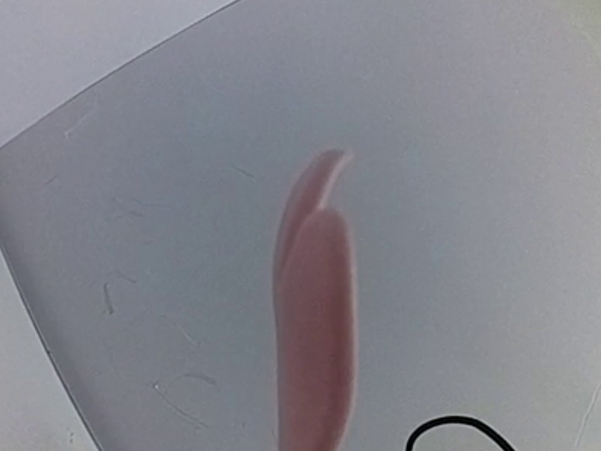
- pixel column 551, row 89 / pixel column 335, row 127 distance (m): 0.34
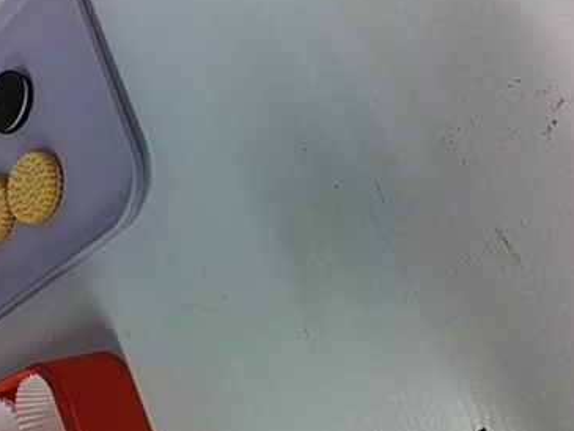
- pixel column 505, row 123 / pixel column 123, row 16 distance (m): 0.23
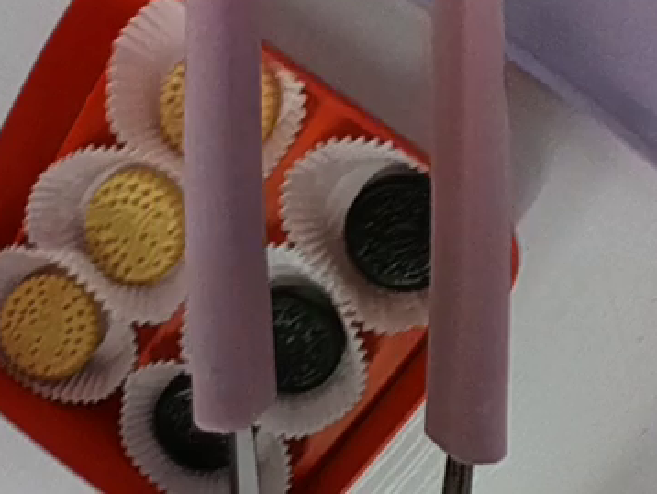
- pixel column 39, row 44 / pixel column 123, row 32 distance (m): 0.06
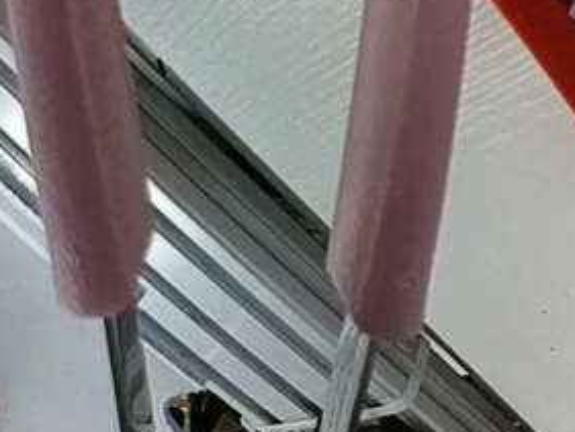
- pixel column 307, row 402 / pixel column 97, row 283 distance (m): 0.23
